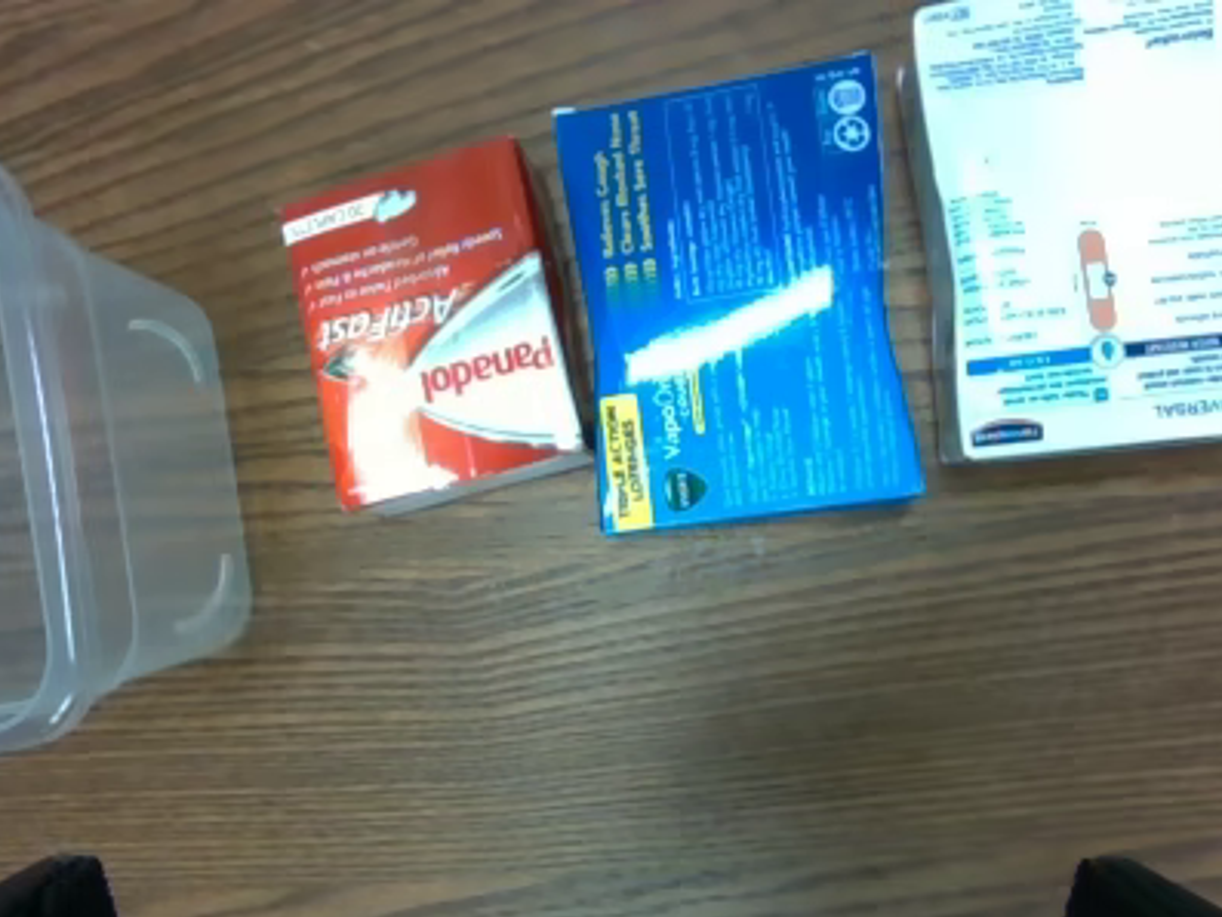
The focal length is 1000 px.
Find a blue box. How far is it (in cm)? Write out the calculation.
Position in the image: (727, 300)
Endpoints: (713, 83), (764, 517)
Apparent size = sqrt((764 - 713)^2 + (517 - 83)^2) = 437 px
Physical size: about 11.1 cm
Depth = focal length * physical size / apparent size = 1000 * 11.1 / 437 = 25.4 cm
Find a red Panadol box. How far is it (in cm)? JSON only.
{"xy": [441, 364], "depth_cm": 26.8}
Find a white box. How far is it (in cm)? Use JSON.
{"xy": [1112, 226], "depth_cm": 22.8}
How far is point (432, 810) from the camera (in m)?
0.304
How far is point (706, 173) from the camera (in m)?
0.252
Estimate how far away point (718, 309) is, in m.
0.251
